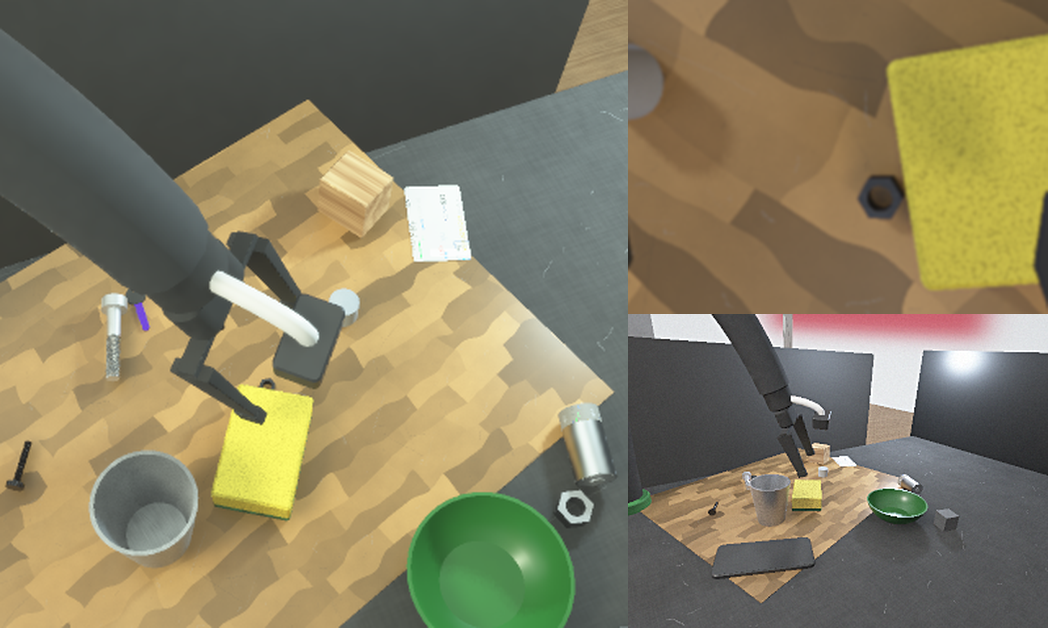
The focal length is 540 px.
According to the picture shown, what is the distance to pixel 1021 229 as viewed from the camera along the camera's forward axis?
138 mm

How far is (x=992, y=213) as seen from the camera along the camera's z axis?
139mm

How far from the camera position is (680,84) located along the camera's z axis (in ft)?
0.629

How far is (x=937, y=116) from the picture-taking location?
13.8 centimetres

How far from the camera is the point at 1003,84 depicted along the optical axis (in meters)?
0.132

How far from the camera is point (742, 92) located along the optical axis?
18.6cm
